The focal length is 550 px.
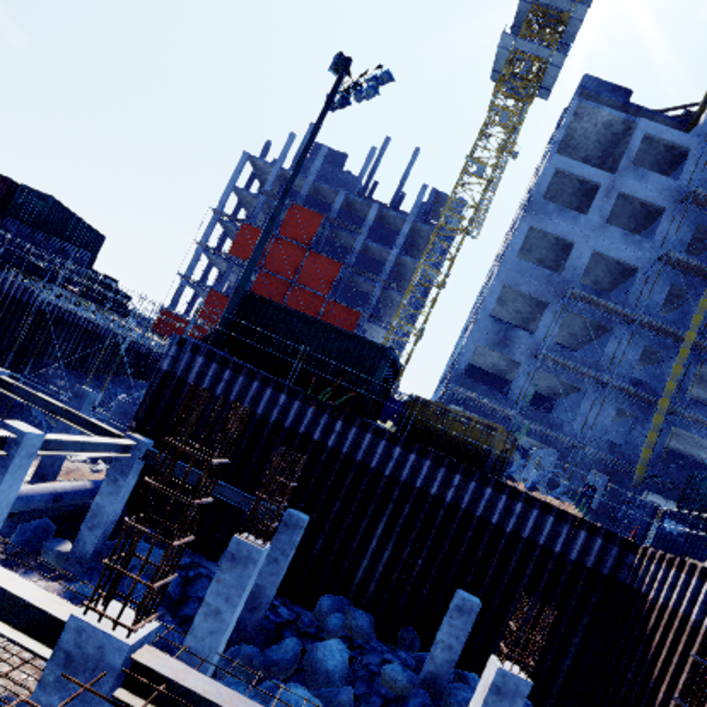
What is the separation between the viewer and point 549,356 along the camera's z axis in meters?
31.1

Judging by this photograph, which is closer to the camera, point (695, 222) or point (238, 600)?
point (238, 600)

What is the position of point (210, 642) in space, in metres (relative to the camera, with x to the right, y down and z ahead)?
(-2.50, 5.08, 9.03)

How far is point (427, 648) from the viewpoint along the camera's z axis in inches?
618

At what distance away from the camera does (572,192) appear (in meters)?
37.6

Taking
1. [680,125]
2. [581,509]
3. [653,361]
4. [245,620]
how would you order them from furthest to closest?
1. [680,125]
2. [653,361]
3. [581,509]
4. [245,620]

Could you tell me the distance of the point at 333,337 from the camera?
62.2ft

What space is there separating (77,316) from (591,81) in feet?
135

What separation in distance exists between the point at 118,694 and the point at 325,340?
588 inches

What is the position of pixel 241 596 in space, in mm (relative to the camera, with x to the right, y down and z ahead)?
(-1967, 4290, 9157)

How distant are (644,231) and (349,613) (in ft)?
111

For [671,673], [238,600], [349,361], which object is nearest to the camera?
[238,600]

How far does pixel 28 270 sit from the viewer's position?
98.0 feet

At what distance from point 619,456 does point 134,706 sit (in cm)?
3216

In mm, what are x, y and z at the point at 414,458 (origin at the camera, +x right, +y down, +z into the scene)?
(1863, 3318, 16719)

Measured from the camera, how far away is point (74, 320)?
3201 cm

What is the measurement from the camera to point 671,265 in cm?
3302

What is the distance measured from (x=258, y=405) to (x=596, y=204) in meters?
26.8

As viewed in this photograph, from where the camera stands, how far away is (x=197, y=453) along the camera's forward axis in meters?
4.73

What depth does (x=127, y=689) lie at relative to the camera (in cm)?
459

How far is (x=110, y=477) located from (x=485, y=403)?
21598 mm

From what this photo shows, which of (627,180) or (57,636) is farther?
(627,180)

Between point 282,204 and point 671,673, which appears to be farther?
point 282,204
